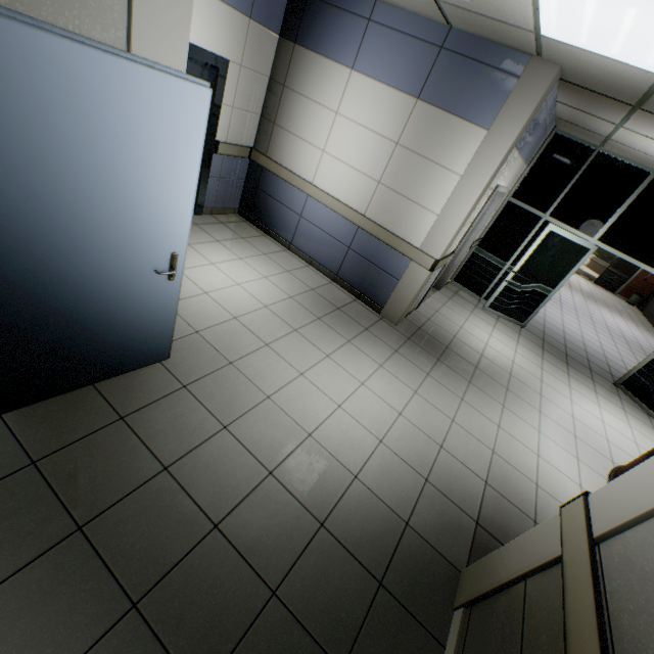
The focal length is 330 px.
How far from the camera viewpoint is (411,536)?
2.44 m

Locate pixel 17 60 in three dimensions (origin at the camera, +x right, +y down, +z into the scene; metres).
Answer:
(-1.12, -0.97, 1.19)

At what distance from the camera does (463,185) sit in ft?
12.7

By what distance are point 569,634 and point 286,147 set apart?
5.66 metres

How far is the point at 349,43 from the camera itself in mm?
4094

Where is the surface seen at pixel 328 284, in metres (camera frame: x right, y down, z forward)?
(0.02, -0.67, 5.13)

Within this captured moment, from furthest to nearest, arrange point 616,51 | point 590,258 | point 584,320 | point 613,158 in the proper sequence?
point 590,258, point 584,320, point 613,158, point 616,51

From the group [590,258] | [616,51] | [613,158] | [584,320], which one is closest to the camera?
[616,51]

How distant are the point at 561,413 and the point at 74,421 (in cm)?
576

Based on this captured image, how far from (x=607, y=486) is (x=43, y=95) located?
123 inches

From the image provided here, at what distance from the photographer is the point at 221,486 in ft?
7.22

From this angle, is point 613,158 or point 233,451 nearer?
point 233,451

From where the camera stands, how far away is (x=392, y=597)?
6.81 ft

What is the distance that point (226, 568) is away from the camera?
73.5 inches

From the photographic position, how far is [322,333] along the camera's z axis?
13.2 ft

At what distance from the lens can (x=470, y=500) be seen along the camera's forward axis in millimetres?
2910

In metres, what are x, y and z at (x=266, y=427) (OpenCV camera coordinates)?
(-0.50, 0.83, 2.69)

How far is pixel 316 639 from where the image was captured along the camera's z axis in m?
1.78

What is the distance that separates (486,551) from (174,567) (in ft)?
7.51

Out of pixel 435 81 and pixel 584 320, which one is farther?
pixel 584 320

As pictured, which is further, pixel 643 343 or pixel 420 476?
pixel 643 343

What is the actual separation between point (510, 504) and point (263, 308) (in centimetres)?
326

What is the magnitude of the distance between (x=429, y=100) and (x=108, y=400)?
4.46m
